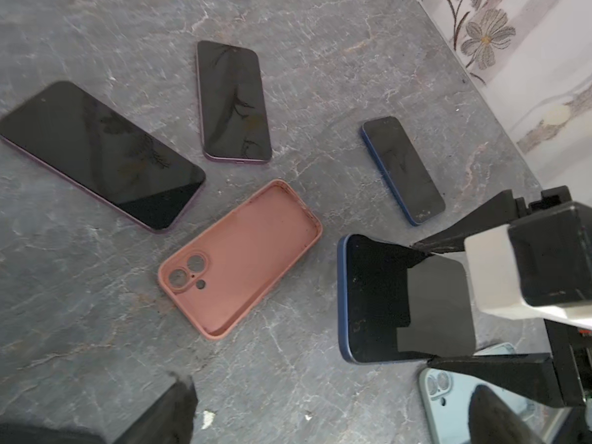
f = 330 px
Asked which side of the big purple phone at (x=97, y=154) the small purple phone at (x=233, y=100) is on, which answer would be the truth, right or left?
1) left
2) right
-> 2)
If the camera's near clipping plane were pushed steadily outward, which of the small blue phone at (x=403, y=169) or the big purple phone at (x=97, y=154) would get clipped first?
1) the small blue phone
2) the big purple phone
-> 2)
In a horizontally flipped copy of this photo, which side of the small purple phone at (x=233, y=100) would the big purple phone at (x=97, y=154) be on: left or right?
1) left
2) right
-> 2)
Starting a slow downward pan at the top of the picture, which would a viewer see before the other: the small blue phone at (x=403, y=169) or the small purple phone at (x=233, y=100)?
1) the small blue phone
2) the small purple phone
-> 2)
